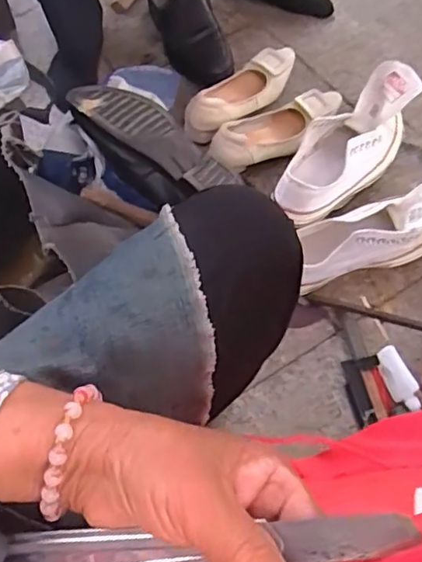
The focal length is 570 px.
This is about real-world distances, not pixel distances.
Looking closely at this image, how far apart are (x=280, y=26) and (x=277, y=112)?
245 mm

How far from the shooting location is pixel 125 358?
344mm

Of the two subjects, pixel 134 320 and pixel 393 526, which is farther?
pixel 134 320

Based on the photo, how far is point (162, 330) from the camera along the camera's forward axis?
35.7 cm

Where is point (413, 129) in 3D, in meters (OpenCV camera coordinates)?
(0.321, -0.243, 0.930)

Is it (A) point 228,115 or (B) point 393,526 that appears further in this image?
(A) point 228,115

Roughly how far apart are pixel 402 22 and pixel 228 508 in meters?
1.055

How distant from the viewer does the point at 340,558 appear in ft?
0.750

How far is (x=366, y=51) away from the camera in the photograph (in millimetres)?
1034

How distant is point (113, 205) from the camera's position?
758mm

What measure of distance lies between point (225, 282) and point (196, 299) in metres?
0.028

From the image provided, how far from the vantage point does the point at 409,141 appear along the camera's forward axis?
91.7 cm

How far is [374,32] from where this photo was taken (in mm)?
1031

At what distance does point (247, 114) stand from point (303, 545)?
2.566ft

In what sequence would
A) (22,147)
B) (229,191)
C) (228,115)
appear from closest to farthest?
1. (229,191)
2. (22,147)
3. (228,115)

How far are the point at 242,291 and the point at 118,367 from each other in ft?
0.339

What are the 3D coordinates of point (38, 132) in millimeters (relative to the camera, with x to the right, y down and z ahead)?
(-287, -247, 926)

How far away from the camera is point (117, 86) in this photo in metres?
0.812

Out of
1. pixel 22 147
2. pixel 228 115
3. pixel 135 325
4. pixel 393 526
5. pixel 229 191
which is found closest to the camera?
pixel 393 526

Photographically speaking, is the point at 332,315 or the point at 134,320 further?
the point at 332,315

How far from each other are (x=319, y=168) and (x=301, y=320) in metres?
0.224

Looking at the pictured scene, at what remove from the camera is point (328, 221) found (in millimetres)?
786

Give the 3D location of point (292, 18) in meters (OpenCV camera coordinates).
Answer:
(0.149, -0.486, 1.058)
